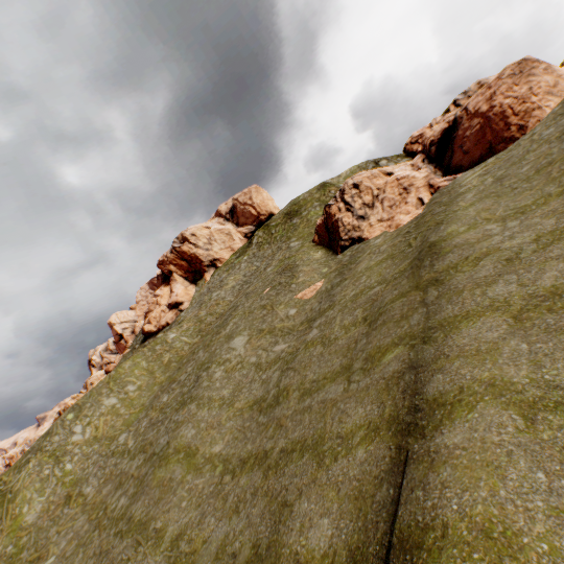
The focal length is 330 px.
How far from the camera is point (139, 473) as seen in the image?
63.8 feet

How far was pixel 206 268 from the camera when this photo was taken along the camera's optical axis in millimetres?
62566

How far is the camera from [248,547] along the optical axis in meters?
9.66

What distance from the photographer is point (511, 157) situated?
1927cm

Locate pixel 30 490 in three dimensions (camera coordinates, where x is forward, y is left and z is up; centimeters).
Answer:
(2365, 1723, -1428)

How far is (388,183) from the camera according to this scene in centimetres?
3073

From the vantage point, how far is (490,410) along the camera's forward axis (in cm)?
667

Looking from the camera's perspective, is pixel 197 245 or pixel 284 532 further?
pixel 197 245

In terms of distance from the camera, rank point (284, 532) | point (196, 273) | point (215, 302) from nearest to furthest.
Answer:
point (284, 532) → point (215, 302) → point (196, 273)

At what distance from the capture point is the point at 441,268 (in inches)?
523

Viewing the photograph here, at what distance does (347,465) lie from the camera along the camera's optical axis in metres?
9.12

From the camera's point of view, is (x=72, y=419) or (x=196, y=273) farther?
(x=196, y=273)

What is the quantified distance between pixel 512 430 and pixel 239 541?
853 cm

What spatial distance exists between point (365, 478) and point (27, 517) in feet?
81.9

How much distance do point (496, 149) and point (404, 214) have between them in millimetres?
7115

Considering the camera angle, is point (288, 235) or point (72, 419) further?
point (288, 235)

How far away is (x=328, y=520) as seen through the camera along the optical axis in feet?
26.9

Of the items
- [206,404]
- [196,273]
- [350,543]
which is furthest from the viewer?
[196,273]

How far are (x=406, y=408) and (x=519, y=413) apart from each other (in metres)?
2.95

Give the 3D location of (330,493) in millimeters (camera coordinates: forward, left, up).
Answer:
(8811, -1268, -5506)

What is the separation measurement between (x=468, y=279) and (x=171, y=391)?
24001 millimetres

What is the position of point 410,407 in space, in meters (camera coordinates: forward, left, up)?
(8.72, -3.36, -3.27)

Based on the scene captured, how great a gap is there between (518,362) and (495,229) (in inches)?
307
